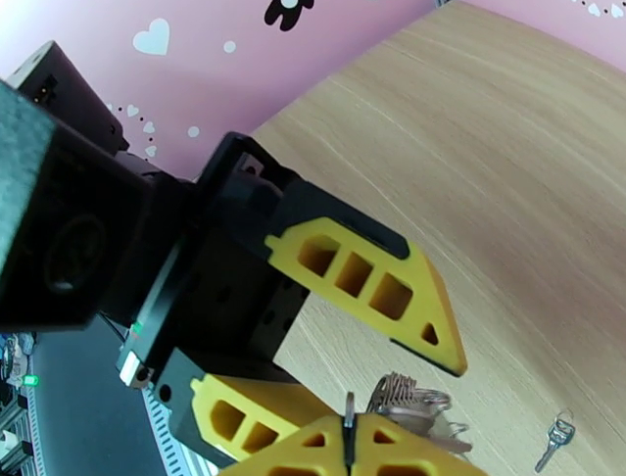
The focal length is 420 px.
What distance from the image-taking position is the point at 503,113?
0.508 m

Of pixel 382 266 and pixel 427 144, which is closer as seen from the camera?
pixel 382 266

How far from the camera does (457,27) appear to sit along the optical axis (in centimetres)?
65.8

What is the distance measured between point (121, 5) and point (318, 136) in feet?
1.380

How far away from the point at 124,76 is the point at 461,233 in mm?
606

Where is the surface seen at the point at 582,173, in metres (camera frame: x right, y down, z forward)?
(0.320, -0.076, 0.409)

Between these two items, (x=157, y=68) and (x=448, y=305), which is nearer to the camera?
(x=448, y=305)

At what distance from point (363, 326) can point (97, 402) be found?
450 mm

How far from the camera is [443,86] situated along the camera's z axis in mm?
585

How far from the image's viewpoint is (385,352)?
16.22 inches

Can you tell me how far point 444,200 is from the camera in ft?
1.568

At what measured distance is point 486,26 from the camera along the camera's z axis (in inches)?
24.75

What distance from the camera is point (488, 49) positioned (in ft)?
1.941

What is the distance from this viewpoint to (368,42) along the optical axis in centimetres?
78.6

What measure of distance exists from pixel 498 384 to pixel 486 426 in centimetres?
4.3

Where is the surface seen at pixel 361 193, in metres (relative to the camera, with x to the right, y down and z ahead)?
(0.063, -0.058, 0.540)

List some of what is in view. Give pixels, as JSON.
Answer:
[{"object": "keyring", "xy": [408, 403]}]

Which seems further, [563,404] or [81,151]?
[563,404]
